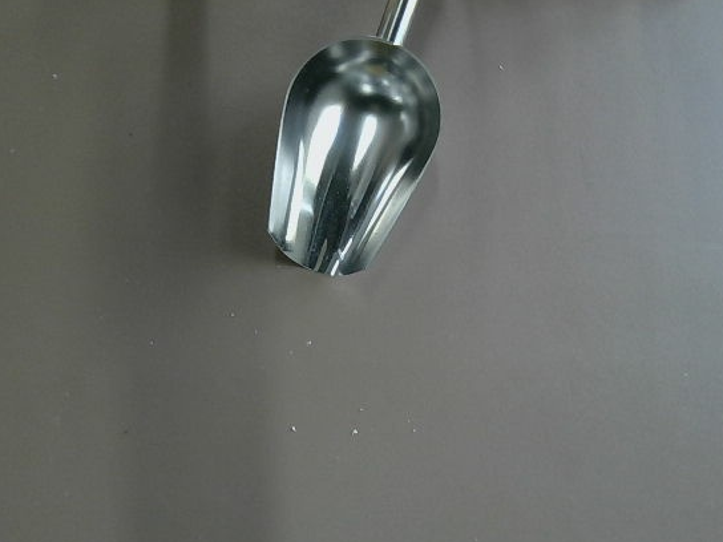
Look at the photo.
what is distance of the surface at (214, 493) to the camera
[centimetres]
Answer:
39.4 cm
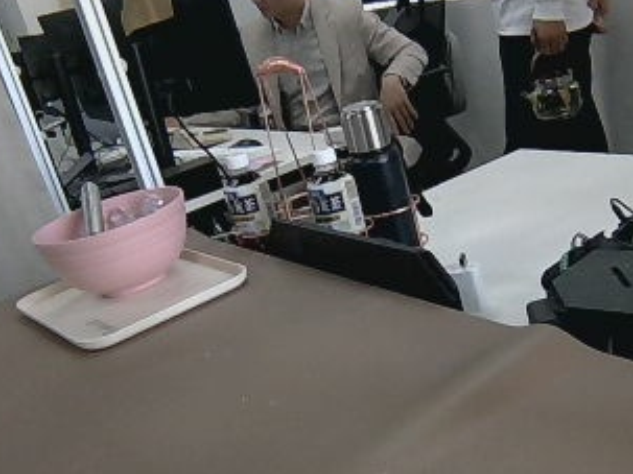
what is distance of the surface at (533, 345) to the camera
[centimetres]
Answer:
77.9 cm
